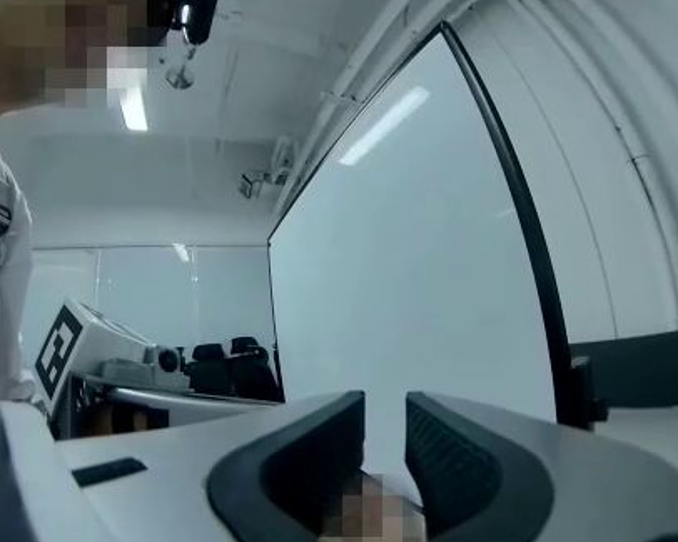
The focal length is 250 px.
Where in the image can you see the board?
(406, 287)

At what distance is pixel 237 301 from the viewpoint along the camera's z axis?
3.254 meters

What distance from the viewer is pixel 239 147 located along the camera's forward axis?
3583mm

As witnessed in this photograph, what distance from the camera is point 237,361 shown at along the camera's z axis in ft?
9.097

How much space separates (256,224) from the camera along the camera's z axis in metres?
3.561
